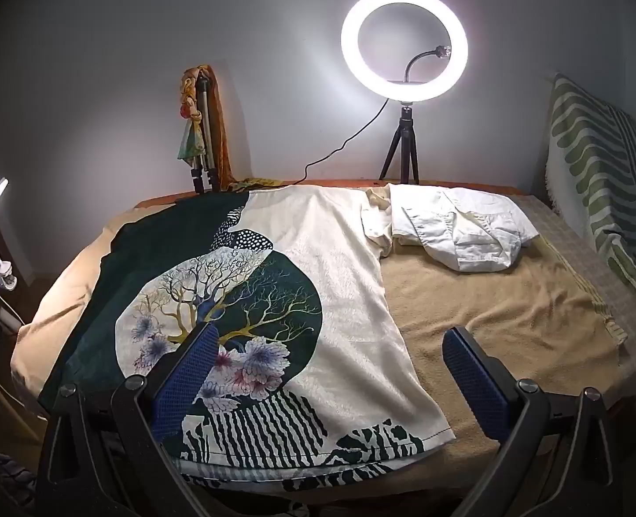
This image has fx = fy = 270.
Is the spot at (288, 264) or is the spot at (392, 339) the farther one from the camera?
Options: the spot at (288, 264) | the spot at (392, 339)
the spot at (288, 264)
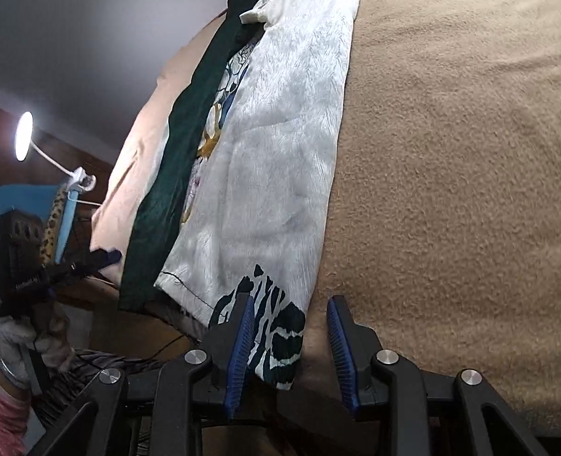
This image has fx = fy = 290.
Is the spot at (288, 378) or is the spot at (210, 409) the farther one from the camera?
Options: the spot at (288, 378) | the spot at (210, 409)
the spot at (288, 378)
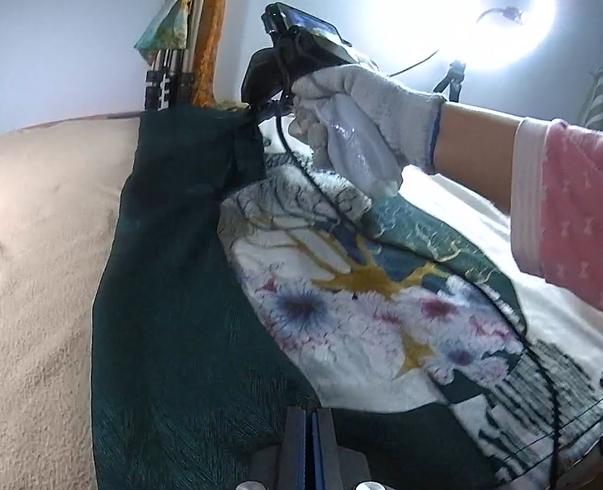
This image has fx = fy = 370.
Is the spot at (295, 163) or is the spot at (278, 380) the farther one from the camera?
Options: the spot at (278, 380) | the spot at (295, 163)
the spot at (295, 163)
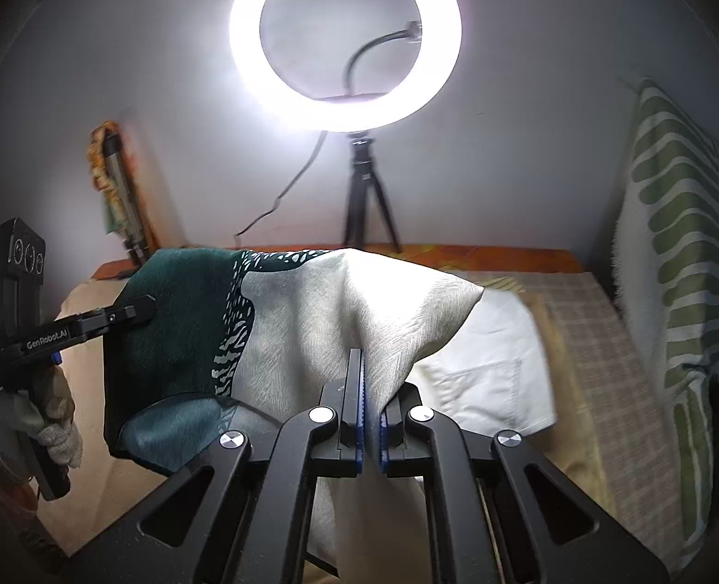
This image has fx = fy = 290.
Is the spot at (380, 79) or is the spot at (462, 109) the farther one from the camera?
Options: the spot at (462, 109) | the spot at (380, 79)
the spot at (462, 109)
